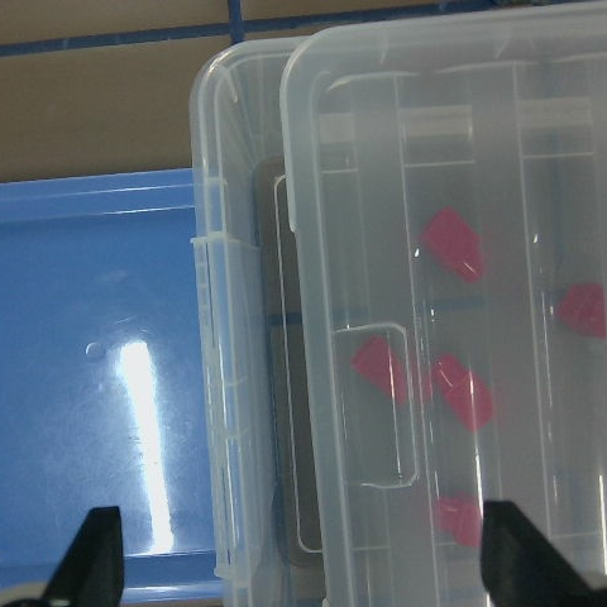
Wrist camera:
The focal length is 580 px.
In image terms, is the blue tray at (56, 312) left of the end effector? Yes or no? Yes.
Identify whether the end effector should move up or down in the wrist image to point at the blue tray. Up.
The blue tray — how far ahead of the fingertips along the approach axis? 32.4cm.
